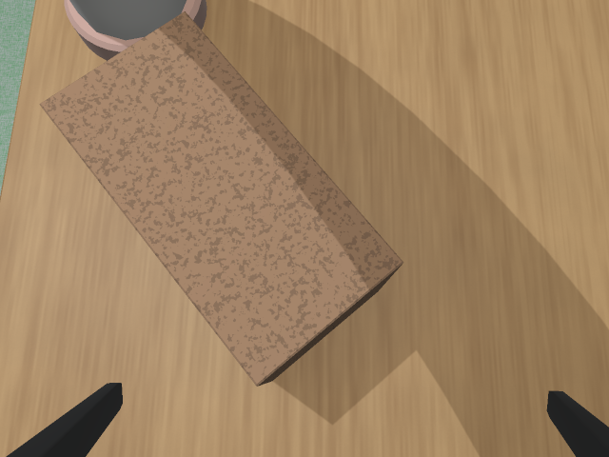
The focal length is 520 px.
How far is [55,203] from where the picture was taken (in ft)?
1.103

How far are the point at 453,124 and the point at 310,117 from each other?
9.7 cm

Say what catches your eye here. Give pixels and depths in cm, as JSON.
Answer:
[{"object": "box", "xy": [224, 196], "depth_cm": 23.7}]

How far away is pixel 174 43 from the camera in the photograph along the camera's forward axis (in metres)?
0.257

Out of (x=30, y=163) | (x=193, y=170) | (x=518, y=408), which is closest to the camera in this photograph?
(x=193, y=170)

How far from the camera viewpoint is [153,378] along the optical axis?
0.308m

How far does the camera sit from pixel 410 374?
0.306 meters

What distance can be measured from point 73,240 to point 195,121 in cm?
13.6

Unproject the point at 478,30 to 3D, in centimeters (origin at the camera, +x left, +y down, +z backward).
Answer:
(-12.4, -14.1, -36.6)

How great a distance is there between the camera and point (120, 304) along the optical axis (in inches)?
12.57

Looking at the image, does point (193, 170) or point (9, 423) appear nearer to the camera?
point (193, 170)

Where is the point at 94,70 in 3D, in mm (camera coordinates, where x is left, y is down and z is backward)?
(99, -74, -253)

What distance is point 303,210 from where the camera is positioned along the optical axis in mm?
235

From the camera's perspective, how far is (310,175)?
0.784 feet

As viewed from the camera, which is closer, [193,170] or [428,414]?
[193,170]

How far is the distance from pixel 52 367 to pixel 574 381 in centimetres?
30.7

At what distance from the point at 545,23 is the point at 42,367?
40.1cm

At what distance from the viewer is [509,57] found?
361 mm
